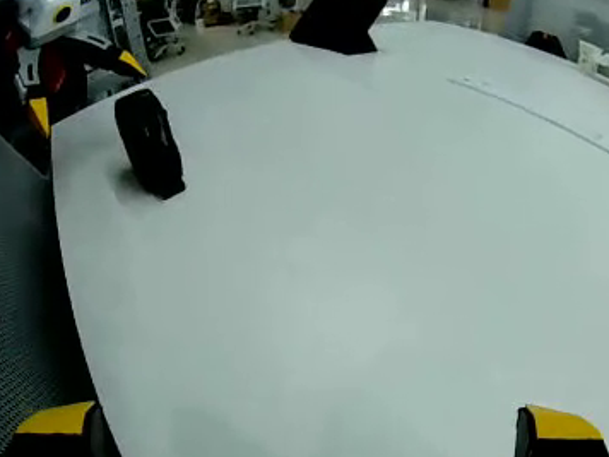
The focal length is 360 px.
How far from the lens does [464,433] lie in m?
0.149

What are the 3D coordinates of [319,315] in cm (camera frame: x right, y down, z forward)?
(0.9, 5.2, 21.3)

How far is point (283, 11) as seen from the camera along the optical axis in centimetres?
381.6

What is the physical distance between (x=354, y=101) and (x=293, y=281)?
306 mm

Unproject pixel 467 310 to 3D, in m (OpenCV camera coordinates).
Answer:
(0.102, 0.051, 0.207)

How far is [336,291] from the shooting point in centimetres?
22.6

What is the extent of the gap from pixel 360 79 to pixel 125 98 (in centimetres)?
35.6

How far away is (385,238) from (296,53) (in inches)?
21.41

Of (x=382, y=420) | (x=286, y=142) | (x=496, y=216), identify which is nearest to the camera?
(x=382, y=420)

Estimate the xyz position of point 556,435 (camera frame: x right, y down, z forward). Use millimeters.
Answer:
(72, 59, 72)

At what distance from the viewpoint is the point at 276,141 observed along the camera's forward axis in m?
0.380

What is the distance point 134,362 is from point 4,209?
22.6cm

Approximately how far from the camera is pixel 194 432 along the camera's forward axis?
0.160 meters

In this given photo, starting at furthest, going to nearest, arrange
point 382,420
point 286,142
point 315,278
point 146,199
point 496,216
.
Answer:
point 286,142, point 146,199, point 496,216, point 315,278, point 382,420

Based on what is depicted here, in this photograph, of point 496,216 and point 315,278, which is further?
point 496,216

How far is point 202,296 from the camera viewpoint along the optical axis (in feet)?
0.752

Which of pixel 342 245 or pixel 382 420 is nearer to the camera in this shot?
pixel 382 420

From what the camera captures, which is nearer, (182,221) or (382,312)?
(382,312)

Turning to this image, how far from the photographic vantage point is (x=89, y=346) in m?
0.200

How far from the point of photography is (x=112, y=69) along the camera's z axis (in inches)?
14.65

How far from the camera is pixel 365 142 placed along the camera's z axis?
0.368 m

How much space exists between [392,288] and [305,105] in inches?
12.02

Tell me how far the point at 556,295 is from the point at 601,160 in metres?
0.276
